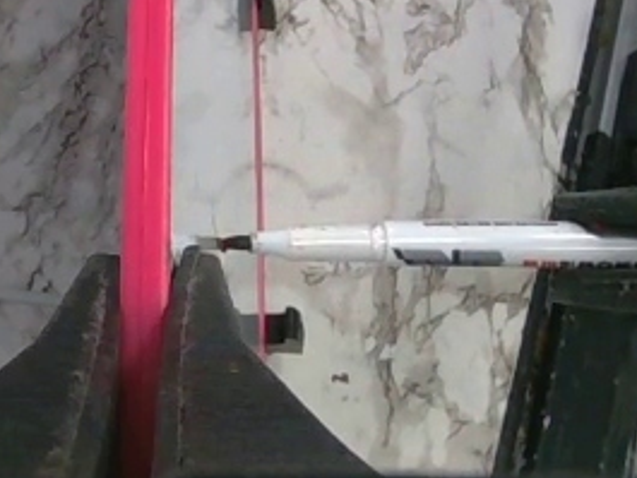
Tell me whether the point at [479, 118] is closer to the camera than the point at [457, 467].
no
Determine the distance from the point at [453, 210] to the point at [378, 18]. (in centimetres)
11.3
How far away does the point at [73, 34] sit from the point where this was shot, in centimetres?
44.4
farther from camera: the point at [378, 18] than the point at [241, 85]?
yes
